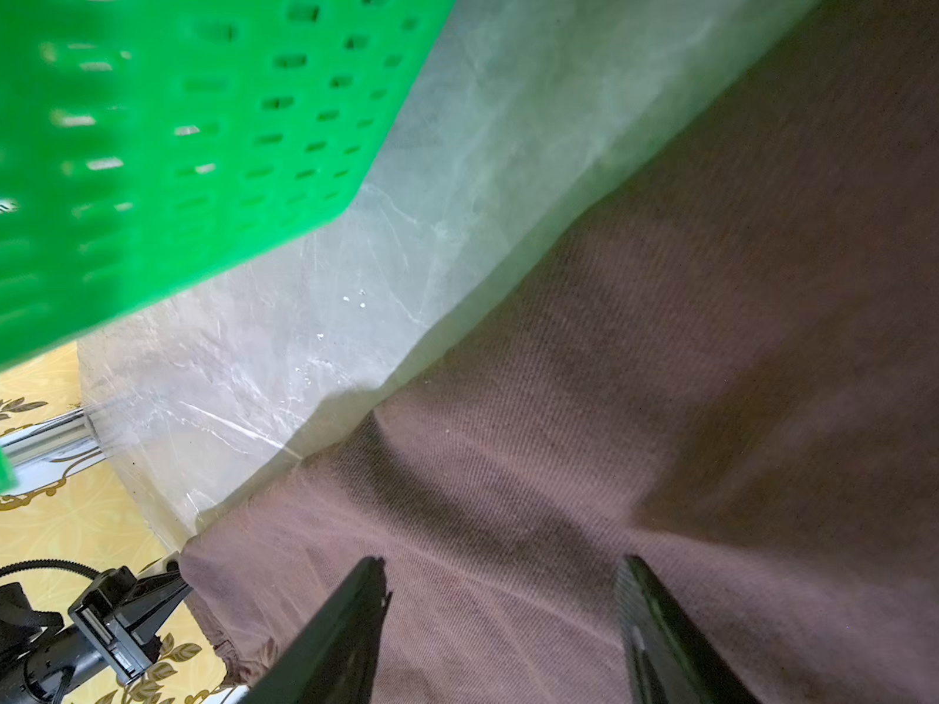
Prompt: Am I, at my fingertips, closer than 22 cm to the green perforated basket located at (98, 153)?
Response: yep

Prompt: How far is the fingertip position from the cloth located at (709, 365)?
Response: 6.8 cm

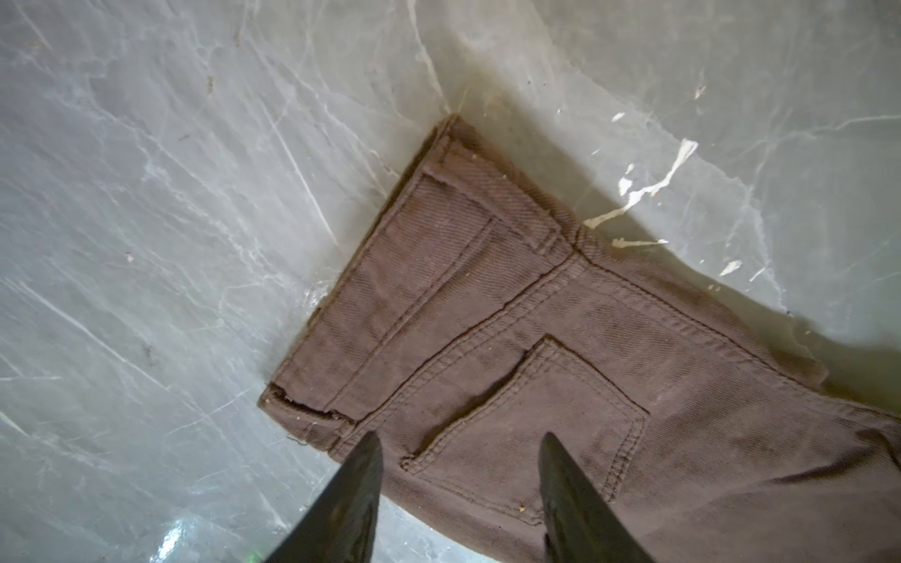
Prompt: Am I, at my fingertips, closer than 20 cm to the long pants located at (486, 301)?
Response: yep

